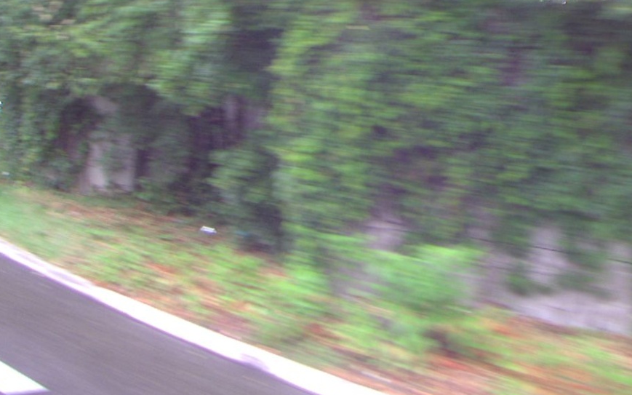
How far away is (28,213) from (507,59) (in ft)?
24.5

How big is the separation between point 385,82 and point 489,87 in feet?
3.68

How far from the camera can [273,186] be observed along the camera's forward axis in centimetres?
832

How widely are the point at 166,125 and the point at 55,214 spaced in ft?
7.20

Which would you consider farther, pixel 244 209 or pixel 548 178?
pixel 244 209

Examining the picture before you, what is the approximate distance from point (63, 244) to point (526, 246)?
5.52 meters

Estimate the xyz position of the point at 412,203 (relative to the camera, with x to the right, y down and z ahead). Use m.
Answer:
(1.01, 0.05, 7.47)

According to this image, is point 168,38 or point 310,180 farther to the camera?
point 168,38

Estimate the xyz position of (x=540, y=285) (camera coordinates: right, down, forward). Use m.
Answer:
(2.43, 0.91, 7.64)

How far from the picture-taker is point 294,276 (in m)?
7.19

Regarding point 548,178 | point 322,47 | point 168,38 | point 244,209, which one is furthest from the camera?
point 168,38

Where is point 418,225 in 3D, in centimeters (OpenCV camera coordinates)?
(111, 29, 764)

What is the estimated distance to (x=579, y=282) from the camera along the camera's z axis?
295 inches

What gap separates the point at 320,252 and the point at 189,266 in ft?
5.15

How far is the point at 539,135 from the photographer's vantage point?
23.9ft

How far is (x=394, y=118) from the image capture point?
7122 mm

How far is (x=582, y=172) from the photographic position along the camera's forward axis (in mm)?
7217

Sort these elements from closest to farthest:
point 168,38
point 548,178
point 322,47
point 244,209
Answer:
point 322,47 < point 548,178 < point 244,209 < point 168,38

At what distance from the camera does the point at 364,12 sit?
7.17m

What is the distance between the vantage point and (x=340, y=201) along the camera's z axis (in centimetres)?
712

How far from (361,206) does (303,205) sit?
0.57 metres

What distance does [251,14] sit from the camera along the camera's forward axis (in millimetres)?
7138
